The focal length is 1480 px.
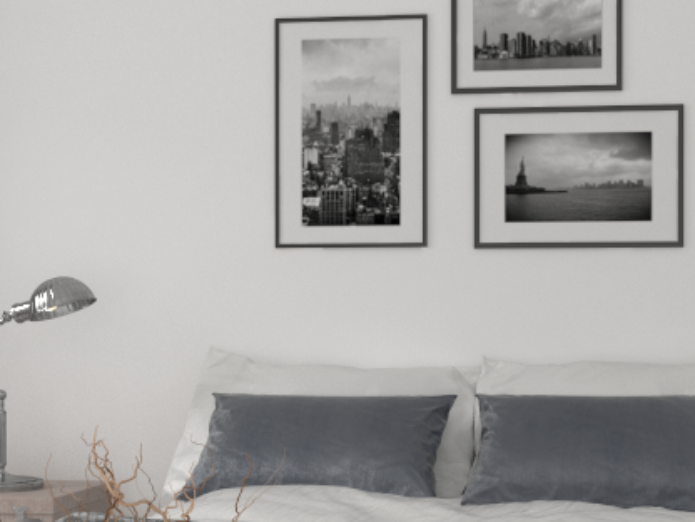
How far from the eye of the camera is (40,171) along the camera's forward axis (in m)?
5.51

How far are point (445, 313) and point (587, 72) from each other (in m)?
0.96

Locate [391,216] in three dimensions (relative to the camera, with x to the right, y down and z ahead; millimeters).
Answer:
(157, -154, 5214)

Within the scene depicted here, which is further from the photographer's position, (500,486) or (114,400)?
(114,400)

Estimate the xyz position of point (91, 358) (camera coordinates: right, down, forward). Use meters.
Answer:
(-0.92, 0.36, 5.44)

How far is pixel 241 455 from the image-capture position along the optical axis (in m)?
4.61

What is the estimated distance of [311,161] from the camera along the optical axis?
528 cm

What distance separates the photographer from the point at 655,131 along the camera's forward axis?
503 cm

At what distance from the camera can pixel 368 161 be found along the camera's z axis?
5.24m

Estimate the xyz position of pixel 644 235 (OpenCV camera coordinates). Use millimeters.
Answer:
(1015, -89, 5023)

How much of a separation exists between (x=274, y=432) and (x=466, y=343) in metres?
0.85

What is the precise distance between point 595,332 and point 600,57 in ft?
3.09

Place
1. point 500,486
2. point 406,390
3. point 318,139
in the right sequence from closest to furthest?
point 500,486, point 406,390, point 318,139

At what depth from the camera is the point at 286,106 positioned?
531 centimetres

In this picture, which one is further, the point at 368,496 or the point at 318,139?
the point at 318,139

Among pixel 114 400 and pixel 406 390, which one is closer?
pixel 406 390

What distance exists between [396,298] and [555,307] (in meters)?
0.56

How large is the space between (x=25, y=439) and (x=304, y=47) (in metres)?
1.74

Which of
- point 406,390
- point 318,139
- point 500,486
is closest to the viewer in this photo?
point 500,486

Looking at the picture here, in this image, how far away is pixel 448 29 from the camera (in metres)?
5.21

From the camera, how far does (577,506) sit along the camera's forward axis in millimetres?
4340

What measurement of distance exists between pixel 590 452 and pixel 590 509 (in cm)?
17

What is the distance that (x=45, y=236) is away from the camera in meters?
5.49
